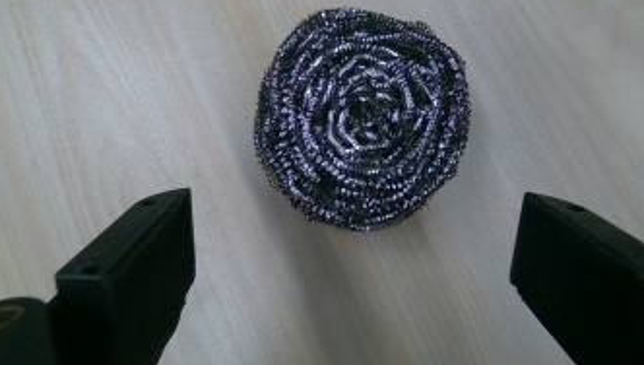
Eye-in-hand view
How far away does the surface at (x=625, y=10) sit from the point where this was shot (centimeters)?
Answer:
14.1 centimeters
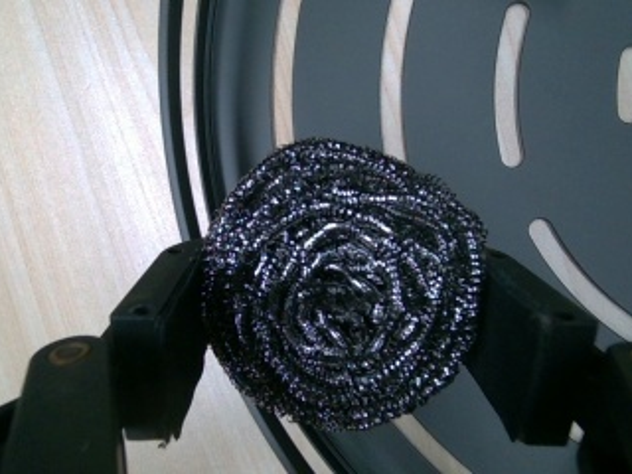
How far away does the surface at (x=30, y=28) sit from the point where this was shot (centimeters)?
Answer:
16.7 centimeters
